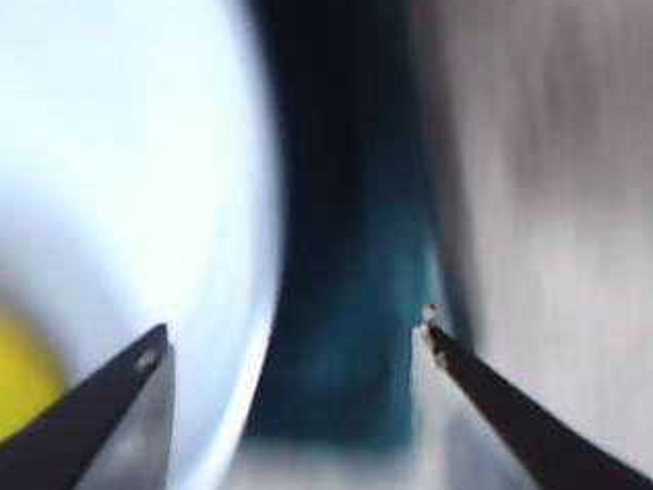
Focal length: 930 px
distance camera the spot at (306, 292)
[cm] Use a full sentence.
The spot at (306, 292) sits 17.1 centimeters from the camera.
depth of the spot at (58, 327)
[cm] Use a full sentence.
The spot at (58, 327) lies at roughly 19.5 centimeters from the camera.
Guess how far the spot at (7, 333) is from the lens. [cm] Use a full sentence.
Along the camera's viewing axis, the spot at (7, 333) is 18.2 centimeters out.
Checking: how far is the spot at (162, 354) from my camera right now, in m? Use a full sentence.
The spot at (162, 354) appears at a camera distance of 0.118 meters.
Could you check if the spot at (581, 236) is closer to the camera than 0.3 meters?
Yep.
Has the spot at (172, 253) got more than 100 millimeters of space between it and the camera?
Yep.
